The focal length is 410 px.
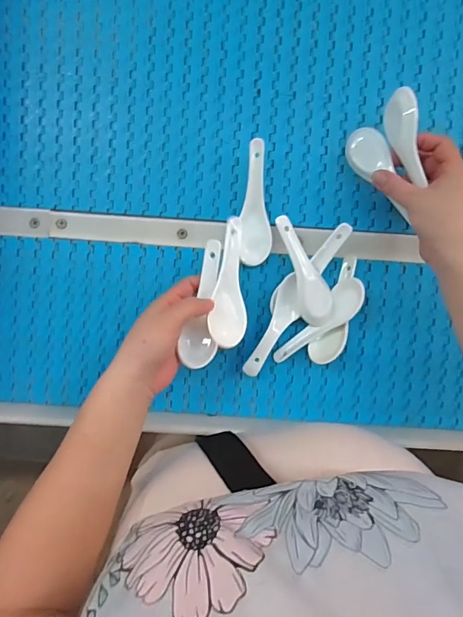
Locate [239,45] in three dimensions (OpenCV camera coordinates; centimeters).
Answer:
(0.9, -28.6, 42.4)

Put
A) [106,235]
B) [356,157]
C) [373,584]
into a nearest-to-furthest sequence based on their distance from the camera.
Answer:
[373,584]
[356,157]
[106,235]

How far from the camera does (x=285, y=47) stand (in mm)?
424

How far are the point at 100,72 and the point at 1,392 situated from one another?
1.227 feet

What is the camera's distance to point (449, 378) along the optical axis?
0.47m

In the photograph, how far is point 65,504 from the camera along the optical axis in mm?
330

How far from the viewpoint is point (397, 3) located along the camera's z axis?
418 millimetres

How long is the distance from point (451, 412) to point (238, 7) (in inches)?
20.13

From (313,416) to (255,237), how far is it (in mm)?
216

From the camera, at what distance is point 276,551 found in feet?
0.74

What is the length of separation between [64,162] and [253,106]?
21.8cm

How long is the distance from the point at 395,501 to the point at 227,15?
0.47 m

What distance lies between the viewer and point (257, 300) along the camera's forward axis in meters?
0.46

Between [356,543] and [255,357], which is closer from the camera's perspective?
[356,543]

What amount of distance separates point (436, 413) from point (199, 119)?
16.86 inches

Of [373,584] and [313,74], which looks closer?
[373,584]

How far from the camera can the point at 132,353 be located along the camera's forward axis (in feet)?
1.17

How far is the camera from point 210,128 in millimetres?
437

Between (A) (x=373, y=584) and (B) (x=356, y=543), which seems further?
(B) (x=356, y=543)

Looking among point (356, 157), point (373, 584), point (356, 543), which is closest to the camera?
point (373, 584)

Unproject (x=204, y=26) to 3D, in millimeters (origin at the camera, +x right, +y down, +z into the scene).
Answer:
(-29, -307, 423)

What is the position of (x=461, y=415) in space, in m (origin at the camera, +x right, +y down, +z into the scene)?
(0.268, 0.124, 0.478)

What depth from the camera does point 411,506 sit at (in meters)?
0.24
